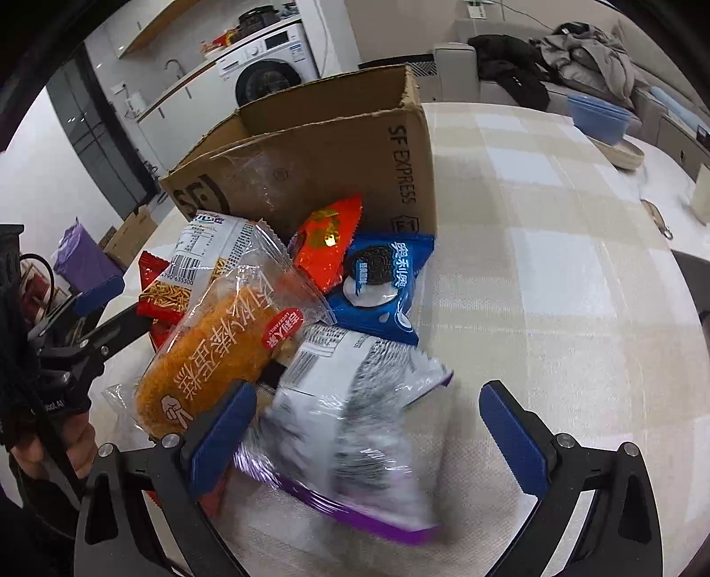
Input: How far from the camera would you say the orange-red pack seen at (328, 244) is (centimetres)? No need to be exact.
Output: 15 centimetres or so.
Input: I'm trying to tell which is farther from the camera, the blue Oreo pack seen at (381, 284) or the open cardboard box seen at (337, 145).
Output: I think the blue Oreo pack.
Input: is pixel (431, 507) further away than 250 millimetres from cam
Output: no
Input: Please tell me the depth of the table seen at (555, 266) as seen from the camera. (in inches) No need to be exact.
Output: It's 7 inches away.
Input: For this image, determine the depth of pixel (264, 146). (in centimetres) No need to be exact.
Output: Close to 13 centimetres.
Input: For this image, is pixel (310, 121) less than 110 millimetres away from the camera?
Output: no
